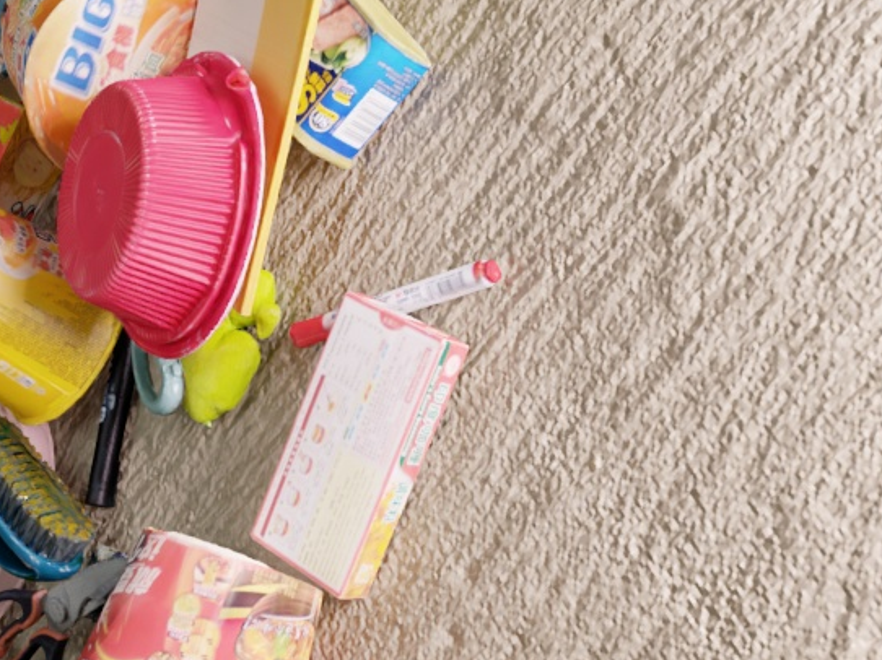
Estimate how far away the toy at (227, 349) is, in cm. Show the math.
Edges: (280, 307), (183, 409)
Real span across the view: about 8.9 cm
Apparent span = sqrt((280 - 183)^2 + (409 - 307)^2) = 141 px
Focal length: about 1490 px
Depth = focal length * real span / apparent span = 1490 * 8.9 / 141 = 94.0 cm
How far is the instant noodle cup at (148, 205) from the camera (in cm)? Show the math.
Edges: (202, 52), (160, 356)
Real span across the view: about 18.7 cm
Apparent span = sqrt((202 - 160)^2 + (356 - 52)^2) = 307 px
Depth = focal length * real span / apparent span = 1490 * 18.7 / 307 = 90.8 cm
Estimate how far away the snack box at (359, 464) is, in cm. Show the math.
Edges: (411, 317), (303, 576)
Real span across the view: about 15.8 cm
Apparent span = sqrt((411 - 303)^2 + (576 - 317)^2) = 281 px
Depth = focal length * real span / apparent span = 1490 * 15.8 / 281 = 83.8 cm
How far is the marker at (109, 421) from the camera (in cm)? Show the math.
Edges: (129, 337), (97, 509)
Real span across the view: about 11.9 cm
Apparent span = sqrt((129 - 97)^2 + (509 - 337)^2) = 175 px
Depth = focal length * real span / apparent span = 1490 * 11.9 / 175 = 101.3 cm
